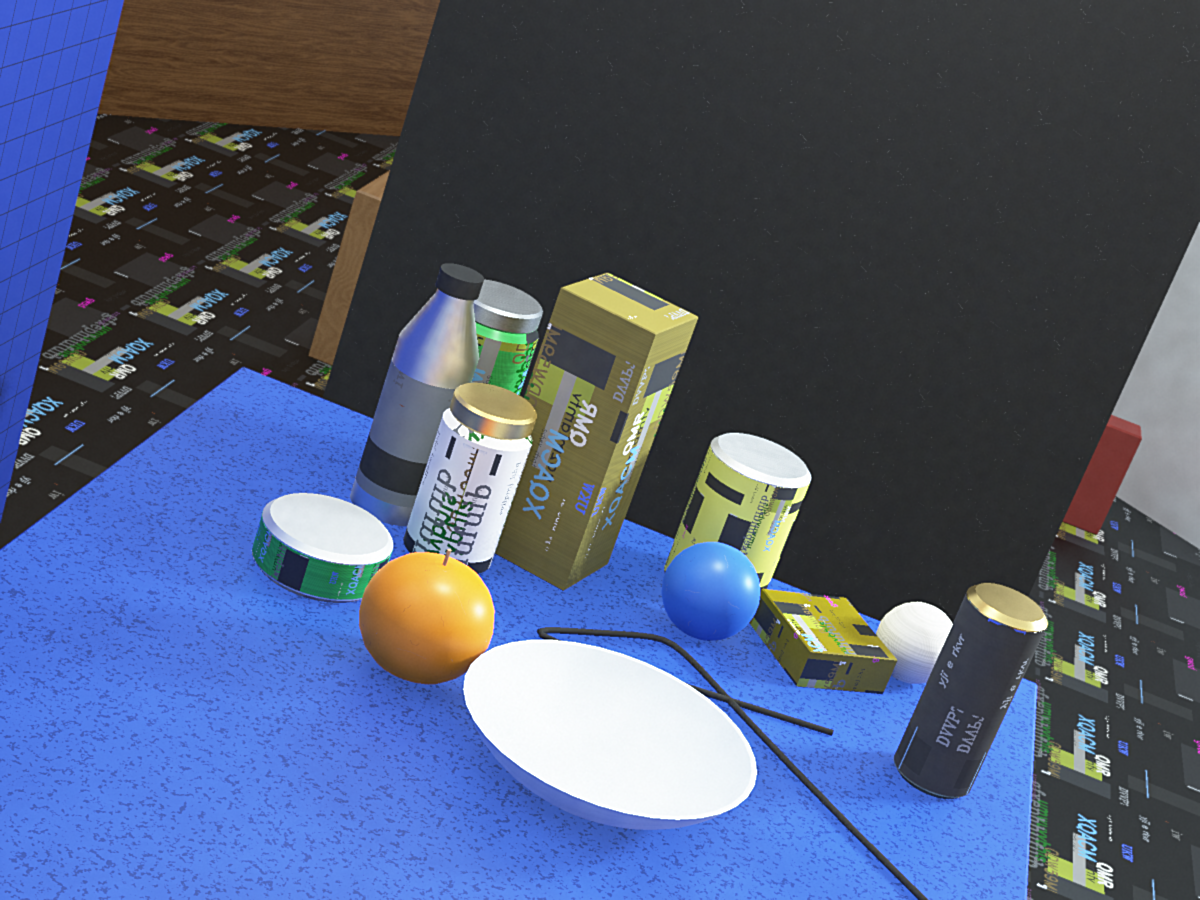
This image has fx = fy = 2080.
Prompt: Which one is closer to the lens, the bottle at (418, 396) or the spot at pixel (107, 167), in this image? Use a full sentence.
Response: Of the bottle at (418, 396) and the spot at pixel (107, 167), the shallower in depth is the bottle at (418, 396).

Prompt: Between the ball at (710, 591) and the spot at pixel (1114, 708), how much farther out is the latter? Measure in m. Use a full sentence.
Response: In this image, the spot at pixel (1114, 708) is behind the ball at (710, 591) by roughly 2.48 m.

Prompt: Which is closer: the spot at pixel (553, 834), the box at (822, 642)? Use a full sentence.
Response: Of the two, the spot at pixel (553, 834) and the box at (822, 642), the one nearest the camera is the spot at pixel (553, 834).

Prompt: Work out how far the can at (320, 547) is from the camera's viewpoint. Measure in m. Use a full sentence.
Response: Seen from the camera, the can at (320, 547) lies at a depth of 1.28 m.

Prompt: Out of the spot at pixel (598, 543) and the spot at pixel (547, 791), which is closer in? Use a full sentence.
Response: The spot at pixel (598, 543) and the spot at pixel (547, 791) differ in depth, and the closer of them is the spot at pixel (547, 791).

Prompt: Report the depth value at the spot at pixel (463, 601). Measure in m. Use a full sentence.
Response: The scene depth at the spot at pixel (463, 601) is 1.21 m.

